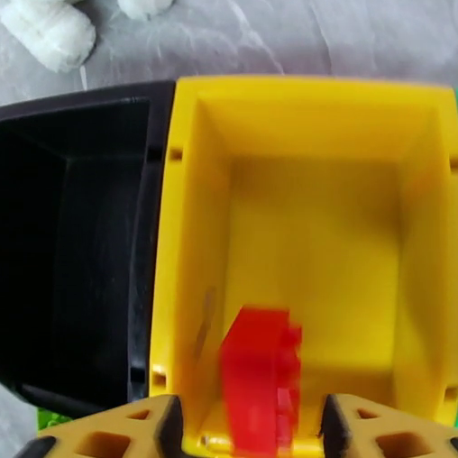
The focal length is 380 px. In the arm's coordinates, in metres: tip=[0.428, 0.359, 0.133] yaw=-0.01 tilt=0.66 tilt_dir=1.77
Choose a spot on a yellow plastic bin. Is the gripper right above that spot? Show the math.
Yellow plastic bin: pixel (312, 91)
Going straight down, the gripper lands at: (287, 345)
Offset right in the picture: about 0.018 m
Offset up in the picture: about 0.110 m
Picture right, in the arm's axes = (cos(yaw), sin(yaw)) = (cos(-0.01), sin(-0.01)) = (1.000, -0.010)
Picture up, in the arm's axes = (-sin(yaw), cos(yaw)) = (0.010, 1.000)
Move = offset right * picture right + offset up * picture up = 0.018 * (1.000, -0.010) + 0.110 * (0.010, 1.000) = (0.019, 0.110) m
Target = tip + move = (0.428, 0.359) + (0.019, 0.110) = (0.447, 0.469) m
Length of the move = sqrt(0.019^2 + 0.110^2) = 0.112 m
Lined up (within 0.02 m)? 0.112 >= 0.02, so no
